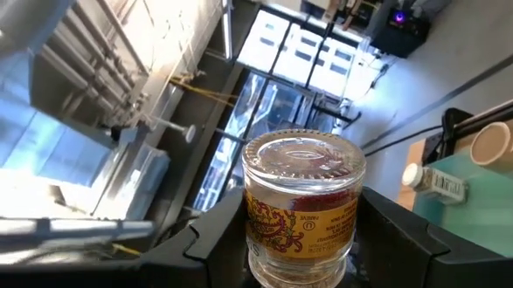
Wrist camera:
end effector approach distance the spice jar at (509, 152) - 21.3 centimetres
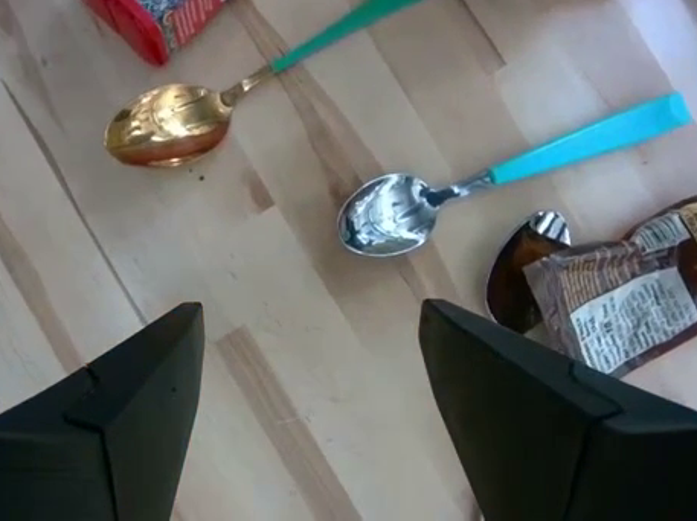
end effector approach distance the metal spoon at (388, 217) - 13.2 centimetres
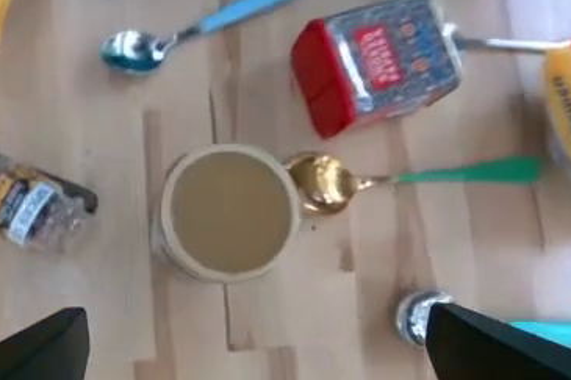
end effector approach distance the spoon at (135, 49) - 23.5 centimetres
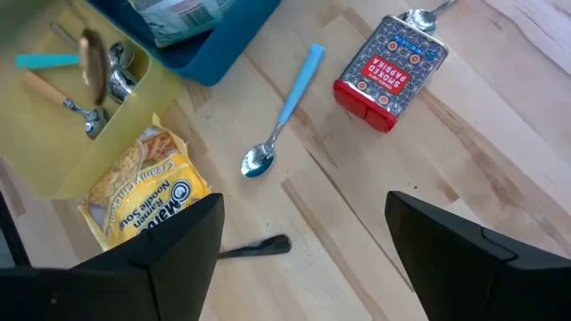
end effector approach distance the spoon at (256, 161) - 18.1 centimetres
